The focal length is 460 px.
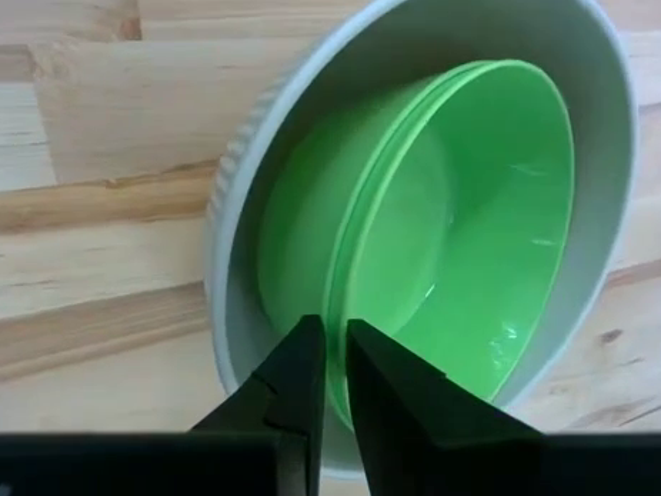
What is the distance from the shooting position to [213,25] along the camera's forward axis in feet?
0.532

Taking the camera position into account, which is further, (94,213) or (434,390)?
(94,213)

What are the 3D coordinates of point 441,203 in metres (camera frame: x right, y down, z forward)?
(0.040, -0.016, 0.170)

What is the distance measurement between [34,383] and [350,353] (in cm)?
13.9

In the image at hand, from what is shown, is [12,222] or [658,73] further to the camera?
[658,73]

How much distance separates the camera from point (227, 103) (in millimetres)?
171

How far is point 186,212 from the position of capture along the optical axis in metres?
0.175

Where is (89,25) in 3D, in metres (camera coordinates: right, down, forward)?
(-0.079, -0.073, 0.145)

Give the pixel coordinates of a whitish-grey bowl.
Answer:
[261, 182]

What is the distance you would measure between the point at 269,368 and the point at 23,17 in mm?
140

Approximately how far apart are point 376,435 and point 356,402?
0.013 meters

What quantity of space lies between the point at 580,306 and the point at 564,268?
0.050 feet

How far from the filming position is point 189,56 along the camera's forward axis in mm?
161

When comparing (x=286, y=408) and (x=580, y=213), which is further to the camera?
(x=580, y=213)

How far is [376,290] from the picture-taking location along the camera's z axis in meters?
0.161

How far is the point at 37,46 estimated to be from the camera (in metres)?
0.140

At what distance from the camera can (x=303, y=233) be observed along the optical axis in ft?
0.392

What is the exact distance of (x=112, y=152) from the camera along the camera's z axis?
158 millimetres
